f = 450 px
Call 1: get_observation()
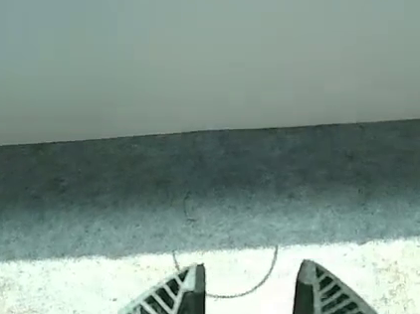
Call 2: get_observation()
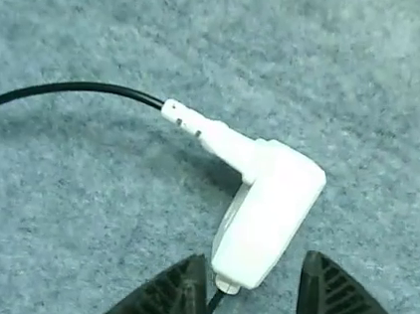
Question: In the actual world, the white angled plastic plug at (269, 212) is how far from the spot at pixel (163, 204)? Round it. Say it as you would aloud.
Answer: six centimetres

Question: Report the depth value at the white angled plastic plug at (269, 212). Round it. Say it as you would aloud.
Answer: fourteen centimetres

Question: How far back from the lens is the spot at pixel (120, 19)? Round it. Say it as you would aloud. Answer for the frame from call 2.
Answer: eighteen centimetres

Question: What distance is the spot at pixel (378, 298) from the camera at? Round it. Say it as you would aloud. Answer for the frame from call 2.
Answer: seventeen centimetres

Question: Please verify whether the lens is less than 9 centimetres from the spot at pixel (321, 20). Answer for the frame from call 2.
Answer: no

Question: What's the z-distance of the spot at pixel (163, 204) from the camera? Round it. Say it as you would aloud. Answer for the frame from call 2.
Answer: eighteen centimetres

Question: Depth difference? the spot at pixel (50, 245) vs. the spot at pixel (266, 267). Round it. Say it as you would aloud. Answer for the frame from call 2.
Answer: five centimetres

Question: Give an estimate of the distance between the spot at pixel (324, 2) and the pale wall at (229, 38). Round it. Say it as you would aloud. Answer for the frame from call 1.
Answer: eight centimetres

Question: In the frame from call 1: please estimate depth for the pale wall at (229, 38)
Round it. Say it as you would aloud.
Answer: forty centimetres

